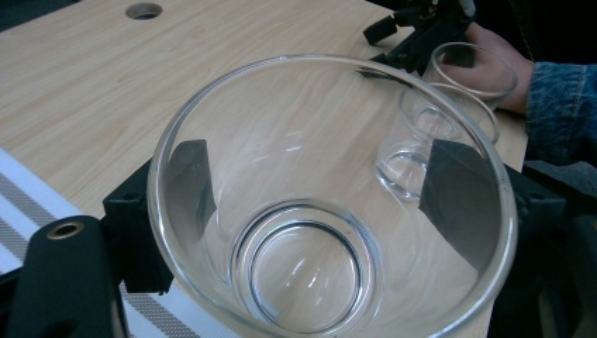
Tell me the distance from the viewpoint to the point at (89, 106). Roughly is fine. Answer: Roughly 32 centimetres
Tell me the distance from the viewpoint to the point at (19, 52). Roughly is fine. Answer: Roughly 36 centimetres
Tell me the distance from the viewpoint to the point at (48, 103). Roughly is fine. Answer: Roughly 31 centimetres
